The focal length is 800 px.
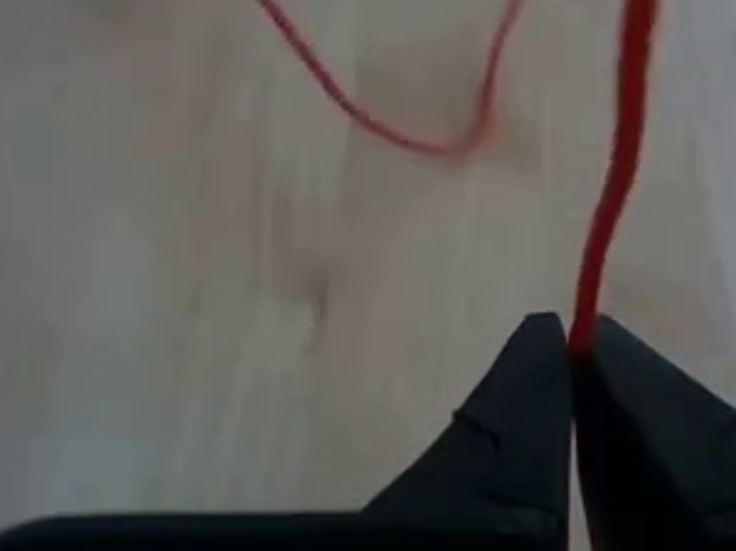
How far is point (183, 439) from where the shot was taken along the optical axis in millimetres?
138

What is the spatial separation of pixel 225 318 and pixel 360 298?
0.025m

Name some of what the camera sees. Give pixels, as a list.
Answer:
- red wire (628,89)

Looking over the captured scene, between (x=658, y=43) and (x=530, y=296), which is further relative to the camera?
(x=658, y=43)

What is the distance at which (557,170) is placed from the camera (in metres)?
0.178

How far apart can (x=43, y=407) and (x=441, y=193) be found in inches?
3.28

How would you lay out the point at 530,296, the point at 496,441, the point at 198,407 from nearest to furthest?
the point at 496,441 < the point at 198,407 < the point at 530,296

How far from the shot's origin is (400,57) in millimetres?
186

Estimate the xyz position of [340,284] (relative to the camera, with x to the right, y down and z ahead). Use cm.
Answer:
(-0.5, 0.1, 15.6)

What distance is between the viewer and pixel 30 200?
0.503ft

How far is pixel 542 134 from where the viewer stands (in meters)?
0.183

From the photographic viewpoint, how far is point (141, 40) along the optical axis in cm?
17.6

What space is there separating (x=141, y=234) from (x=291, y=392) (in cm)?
4.1

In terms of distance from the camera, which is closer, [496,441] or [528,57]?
[496,441]

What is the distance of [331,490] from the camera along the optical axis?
0.450ft

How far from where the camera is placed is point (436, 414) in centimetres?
14.6

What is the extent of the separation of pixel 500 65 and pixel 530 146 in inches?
0.98

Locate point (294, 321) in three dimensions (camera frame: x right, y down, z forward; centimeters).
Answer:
(-1.3, 0.8, 15.0)
